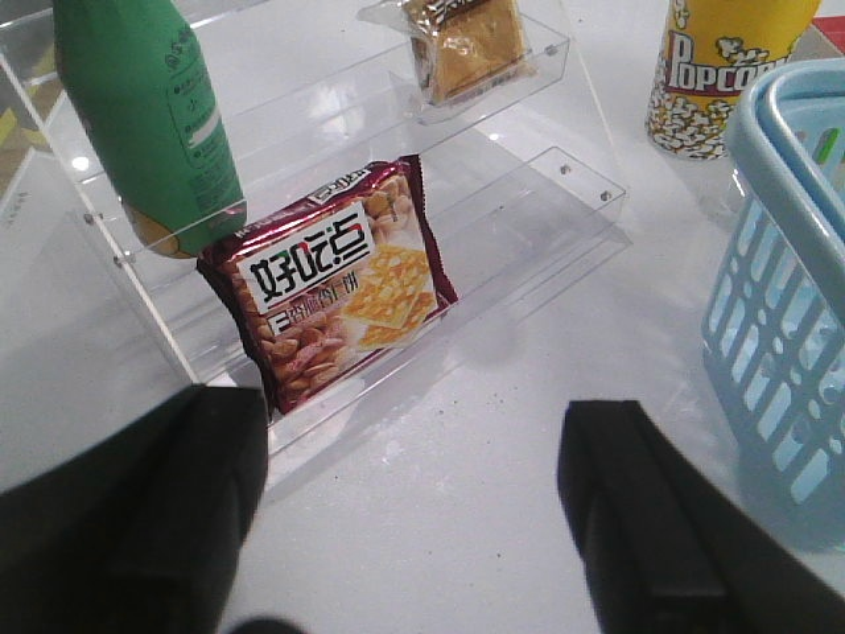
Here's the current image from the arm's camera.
Query: If the photo were cut vertically halfway between the maroon-edged cracker packet located at x=330, y=283 and the popcorn cup, would the popcorn cup be on the left or right piece? Answer in JSON.
Result: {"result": "right"}
Query: Would 'it's to the right of the maroon-edged cracker packet located at x=330, y=283' be a correct hint for locating the popcorn cup in this photo? Answer in JSON.
Result: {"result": "yes"}
Query: Suppose a fan blew on the basket located at x=773, y=330 from the side that faces away from the centre of the picture. Which way would it get pushed, left or right? Answer in JSON.
Result: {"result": "left"}
